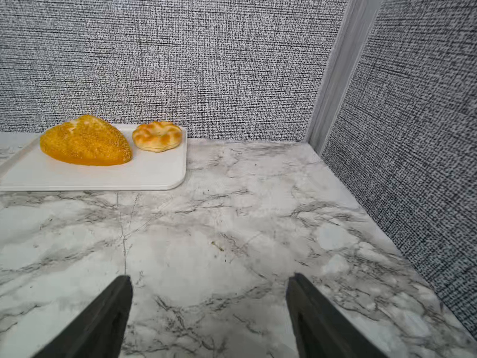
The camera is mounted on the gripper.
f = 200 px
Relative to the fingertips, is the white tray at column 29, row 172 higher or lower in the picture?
In the picture, the white tray at column 29, row 172 appears higher than the fingertips.
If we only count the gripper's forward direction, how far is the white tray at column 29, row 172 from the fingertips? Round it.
The white tray at column 29, row 172: 0.24 m.
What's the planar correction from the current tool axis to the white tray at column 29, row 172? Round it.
Move the gripper 0.31 m left and 0.06 m down.
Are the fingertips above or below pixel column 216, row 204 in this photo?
The fingertips appear below pixel column 216, row 204 in the photo.
